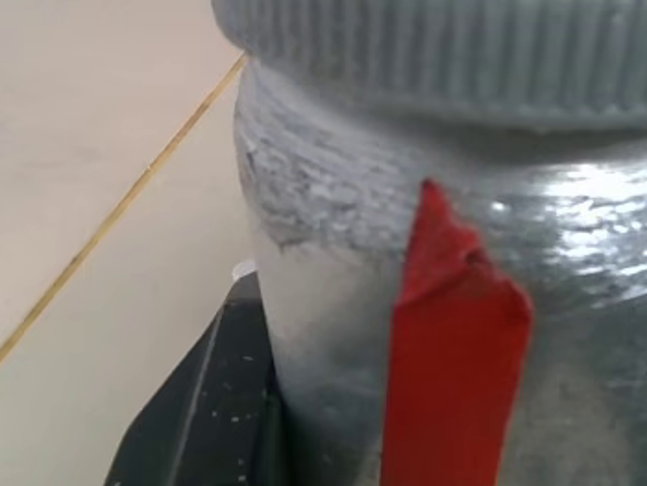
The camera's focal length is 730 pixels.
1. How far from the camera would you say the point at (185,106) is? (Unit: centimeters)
44.6 cm.
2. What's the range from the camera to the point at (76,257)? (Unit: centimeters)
33.4 cm.
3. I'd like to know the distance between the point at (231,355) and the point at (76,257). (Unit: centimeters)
28.2 cm.
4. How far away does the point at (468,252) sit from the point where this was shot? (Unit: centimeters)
5.3 cm.
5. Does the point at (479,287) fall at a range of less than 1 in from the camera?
Nope.
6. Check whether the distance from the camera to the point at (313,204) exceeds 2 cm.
Yep.
